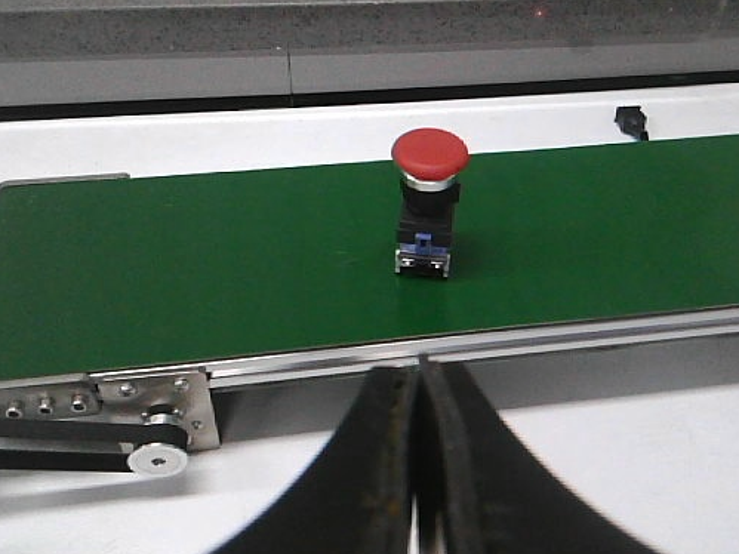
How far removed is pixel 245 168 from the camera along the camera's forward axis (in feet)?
1.880

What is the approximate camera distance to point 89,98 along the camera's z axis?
620 millimetres

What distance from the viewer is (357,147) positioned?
0.594 m

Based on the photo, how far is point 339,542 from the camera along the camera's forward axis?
6.9 cm

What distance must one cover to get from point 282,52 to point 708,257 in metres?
0.373

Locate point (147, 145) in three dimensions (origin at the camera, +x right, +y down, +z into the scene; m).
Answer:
(-0.178, -0.106, 0.594)

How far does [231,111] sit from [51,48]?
0.143 m

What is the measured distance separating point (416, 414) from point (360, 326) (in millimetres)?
260

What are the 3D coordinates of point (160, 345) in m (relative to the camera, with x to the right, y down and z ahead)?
(-0.101, 0.033, 0.364)

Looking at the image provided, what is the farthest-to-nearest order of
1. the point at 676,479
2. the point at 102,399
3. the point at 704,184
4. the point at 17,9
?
the point at 17,9, the point at 704,184, the point at 676,479, the point at 102,399

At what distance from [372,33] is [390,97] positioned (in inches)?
2.66

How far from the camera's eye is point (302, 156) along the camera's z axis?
23.06 inches

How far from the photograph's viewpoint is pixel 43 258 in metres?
0.409

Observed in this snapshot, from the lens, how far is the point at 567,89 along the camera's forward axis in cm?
65.5

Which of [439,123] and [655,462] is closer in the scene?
[655,462]

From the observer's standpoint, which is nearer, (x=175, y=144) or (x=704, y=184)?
(x=704, y=184)

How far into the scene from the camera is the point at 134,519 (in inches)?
14.83
